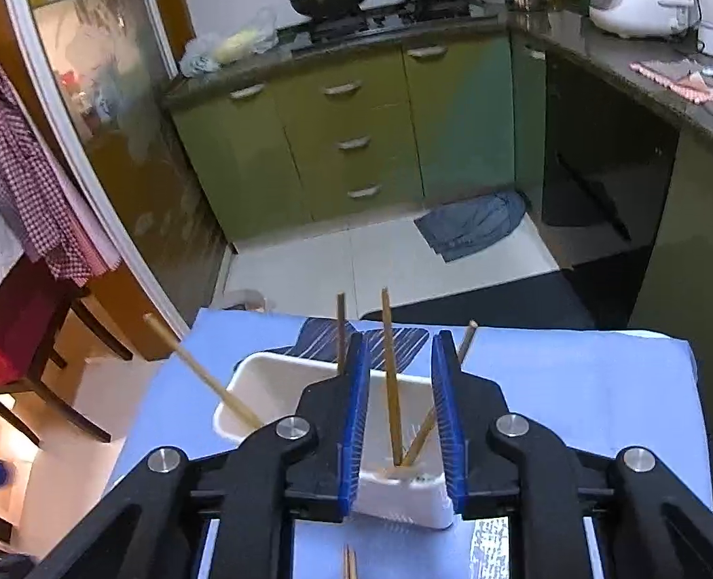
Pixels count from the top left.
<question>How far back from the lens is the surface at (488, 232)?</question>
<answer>I'd estimate 163.2 centimeters.</answer>
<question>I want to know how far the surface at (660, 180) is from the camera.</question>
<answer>Looks like 67.9 centimeters.</answer>
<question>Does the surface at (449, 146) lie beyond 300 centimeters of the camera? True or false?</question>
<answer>False.</answer>
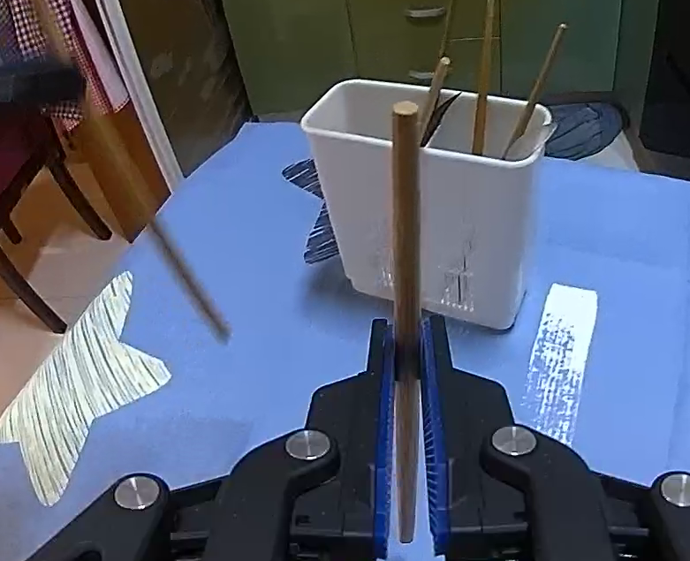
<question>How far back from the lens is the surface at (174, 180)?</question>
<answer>I'd estimate 137.4 centimeters.</answer>
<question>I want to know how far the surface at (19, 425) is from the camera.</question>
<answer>Looks like 40.1 centimeters.</answer>
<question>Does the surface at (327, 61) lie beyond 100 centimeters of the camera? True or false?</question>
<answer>True.</answer>
